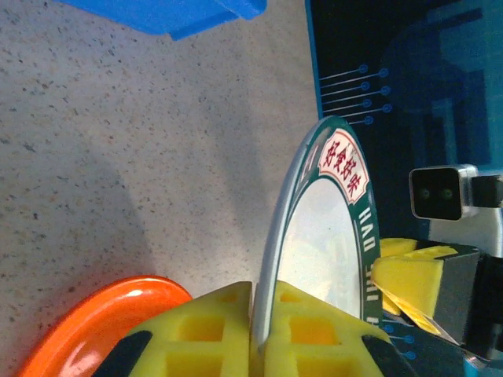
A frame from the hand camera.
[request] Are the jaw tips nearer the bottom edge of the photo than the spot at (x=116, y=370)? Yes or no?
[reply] No.
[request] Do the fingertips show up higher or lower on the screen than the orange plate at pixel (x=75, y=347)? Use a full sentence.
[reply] In the image, the fingertips appear higher than the orange plate at pixel (x=75, y=347).
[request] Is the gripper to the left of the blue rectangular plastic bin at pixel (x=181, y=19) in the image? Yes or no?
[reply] no
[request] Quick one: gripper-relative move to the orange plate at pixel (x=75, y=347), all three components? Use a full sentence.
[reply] The three-part move needed to put the fingertips on the orange plate is 4.0 inches to the left, 3.4 inches down and 1.7 inches forward.
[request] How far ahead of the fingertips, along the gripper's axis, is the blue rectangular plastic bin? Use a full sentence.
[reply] Ignoring sideways offset, the blue rectangular plastic bin is ahead of the fingertips along the gripper's pointing direction by 7.1 inches.
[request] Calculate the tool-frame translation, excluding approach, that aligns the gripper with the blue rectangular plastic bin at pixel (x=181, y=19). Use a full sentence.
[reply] Move the gripper 2.2 inches to the left and 3.2 inches up.
